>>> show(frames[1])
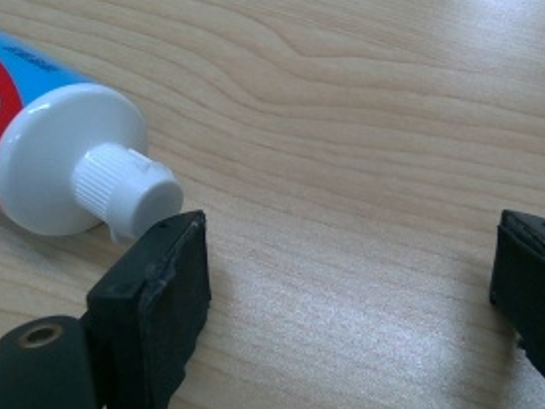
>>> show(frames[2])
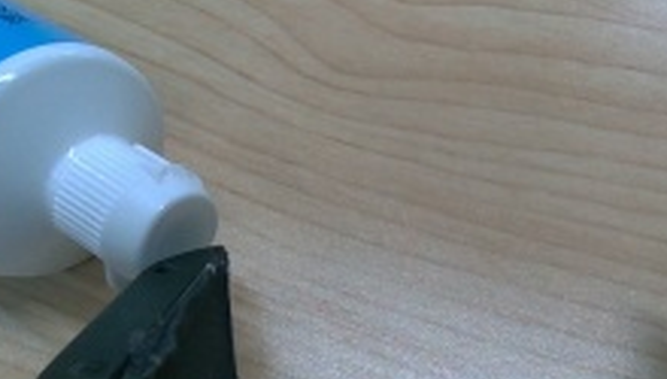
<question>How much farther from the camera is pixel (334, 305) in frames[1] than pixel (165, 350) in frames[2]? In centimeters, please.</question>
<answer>3.7 centimeters.</answer>
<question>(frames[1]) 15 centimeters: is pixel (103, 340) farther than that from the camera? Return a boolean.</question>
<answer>False</answer>
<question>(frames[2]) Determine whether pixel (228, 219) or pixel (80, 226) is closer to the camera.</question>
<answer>Pixel (80, 226).</answer>
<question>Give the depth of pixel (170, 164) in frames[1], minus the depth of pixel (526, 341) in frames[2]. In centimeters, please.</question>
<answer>2.6 centimeters.</answer>
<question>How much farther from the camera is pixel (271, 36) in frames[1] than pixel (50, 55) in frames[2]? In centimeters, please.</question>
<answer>6.0 centimeters.</answer>
